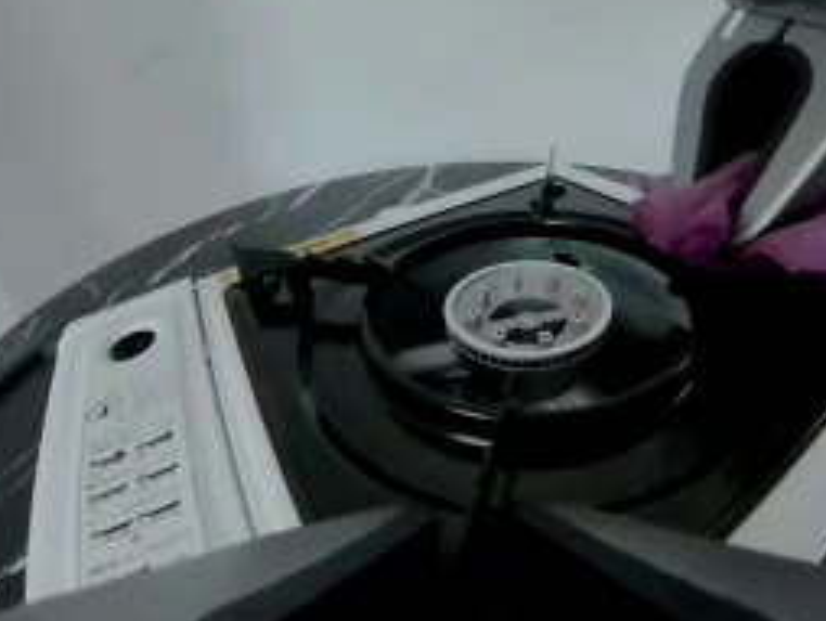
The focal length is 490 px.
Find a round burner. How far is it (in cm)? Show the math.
Position in the image: (525, 313)
Opposite edges: (443, 318), (612, 318)
Size in the image = 612 - 443 = 169 px
Actual size: about 6.6 cm
Depth = focal length * actual size / size in the image = 490 * 6.6 / 169 = 19.1 cm
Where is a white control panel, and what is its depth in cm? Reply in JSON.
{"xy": [134, 447], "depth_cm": 14.0}
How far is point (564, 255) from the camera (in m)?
0.232
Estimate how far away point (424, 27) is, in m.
0.752
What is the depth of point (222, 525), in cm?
11.7
